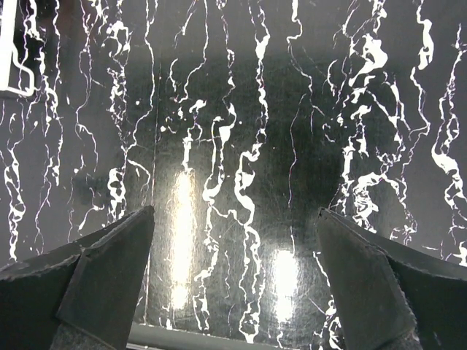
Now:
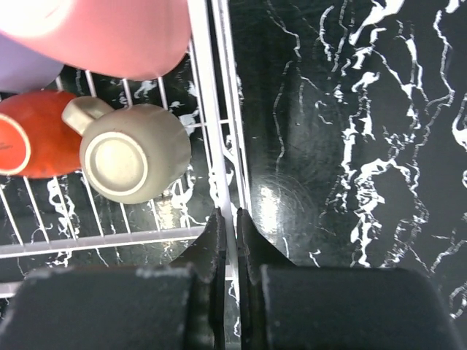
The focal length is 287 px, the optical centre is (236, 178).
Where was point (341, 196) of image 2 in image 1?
[342, 202]
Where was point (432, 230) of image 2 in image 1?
[421, 241]
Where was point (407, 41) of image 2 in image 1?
[391, 86]
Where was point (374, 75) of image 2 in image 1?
[367, 108]
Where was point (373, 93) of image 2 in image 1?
[367, 121]
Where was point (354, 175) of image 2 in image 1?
[353, 184]
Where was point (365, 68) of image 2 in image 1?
[360, 102]
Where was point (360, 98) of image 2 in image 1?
[356, 124]
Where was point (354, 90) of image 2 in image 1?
[352, 117]
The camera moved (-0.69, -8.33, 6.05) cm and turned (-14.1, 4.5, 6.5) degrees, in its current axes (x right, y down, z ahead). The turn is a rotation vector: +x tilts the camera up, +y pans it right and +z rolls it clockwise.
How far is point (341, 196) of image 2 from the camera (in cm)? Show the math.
In image 1: (342, 202)
Lens distortion: small
Without the rotation = (342, 202) rotated by (14.1, -4.5, -6.5) degrees = (316, 120)
Shift in y = 120 - 196 = -76 px
Pixels from centre = 120 - 178 = -58 px
Depth = (focal length · move down - pixels from centre · move ahead) / shift = (287 · (-8.33) - (-58) · 6.05) / (-76) = (-2390.71 - (-350.9)) / (-76) = -2039.81 / (-76) = 26.8 cm
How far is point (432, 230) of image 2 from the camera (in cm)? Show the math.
In image 1: (421, 241)
Lens distortion: small
Without the rotation = (421, 241) rotated by (14.1, -4.5, -6.5) degrees = (390, 150)
Shift in y = 150 - 230 = -80 px
Pixels from centre = 150 - 178 = -28 px
Depth = (focal length · move down - pixels from centre · move ahead) / shift = (287 · (-8.33) - (-28) · 6.05) / (-80) = (-2390.71 - (-169.4)) / (-80) = -2221.31 / (-80) = 27.8 cm
